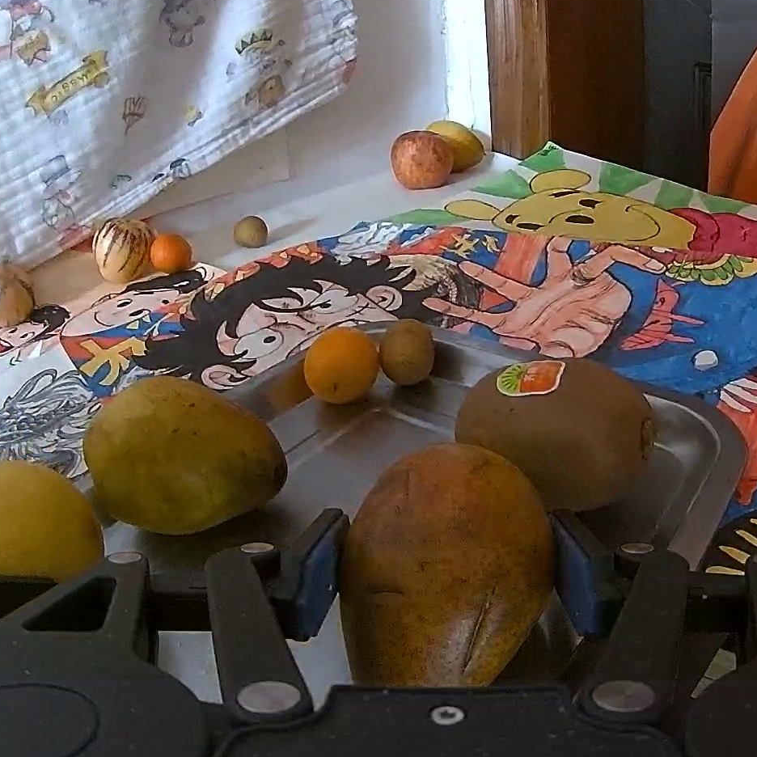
Prompt: Need the closer of the striped melon and the brown-yellow pear to the camera.
Response: brown-yellow pear

Prompt: Any idea how wide the small brown fruit located at (408, 350) is? Report lengths in cm. Just the number.
Response: 2.4

Prompt: Find the depth of the mango. Report lengths in cm. Just the number.
Response: 17.3

Prompt: Of the sticker and the small round fruit located at (250, 230), which has the smaller depth?
Response: sticker

Prompt: What's the depth of the apple in this frame? Report lengths in cm. Just the number.
Response: 55.2

